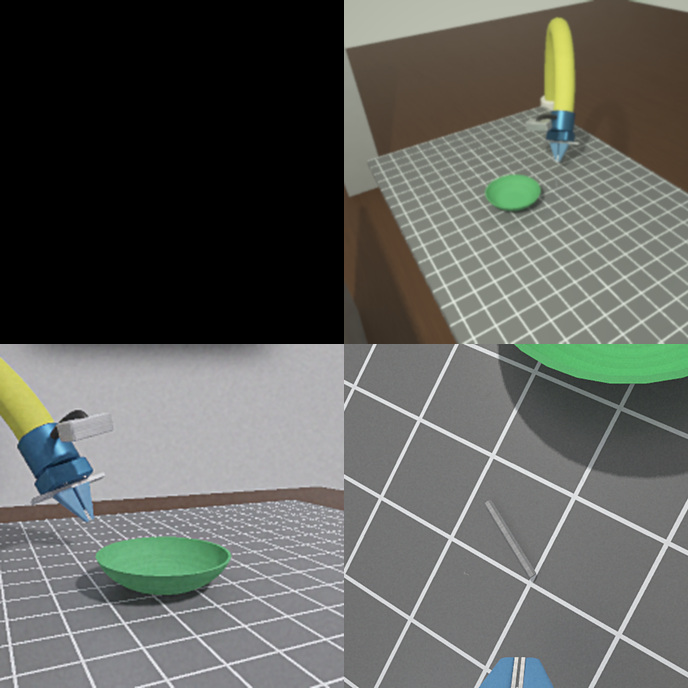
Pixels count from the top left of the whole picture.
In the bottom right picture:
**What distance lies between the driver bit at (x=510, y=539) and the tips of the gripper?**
Around 6.0 centimetres.

